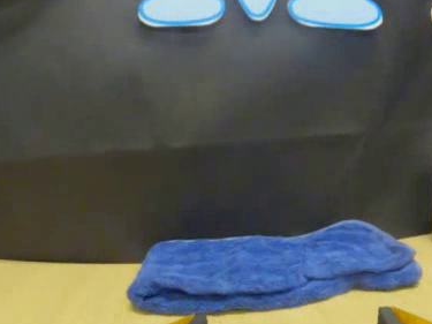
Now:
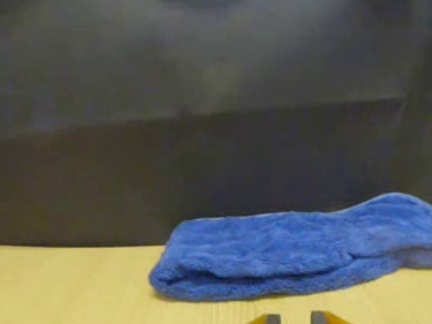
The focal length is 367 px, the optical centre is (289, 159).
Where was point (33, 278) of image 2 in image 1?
[22, 291]
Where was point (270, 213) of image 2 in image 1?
[236, 237]
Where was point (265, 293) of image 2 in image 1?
[229, 309]
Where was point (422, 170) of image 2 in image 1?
[382, 197]
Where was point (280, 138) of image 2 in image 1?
[247, 169]
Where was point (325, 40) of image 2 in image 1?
[291, 78]
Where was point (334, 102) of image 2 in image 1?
[298, 135]
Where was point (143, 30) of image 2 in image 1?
[124, 65]
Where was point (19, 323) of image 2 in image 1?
out of view
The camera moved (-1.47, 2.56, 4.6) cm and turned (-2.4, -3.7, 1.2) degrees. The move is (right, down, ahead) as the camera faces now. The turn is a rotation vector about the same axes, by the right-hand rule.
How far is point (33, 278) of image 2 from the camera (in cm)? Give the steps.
Match in image 1: (22, 291)
Lens distortion: too large to triangulate
Estimated depth: about 33.4 cm
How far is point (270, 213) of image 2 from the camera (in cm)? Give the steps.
Match in image 1: (236, 237)
Lens distortion: too large to triangulate
Estimated depth: about 48.6 cm
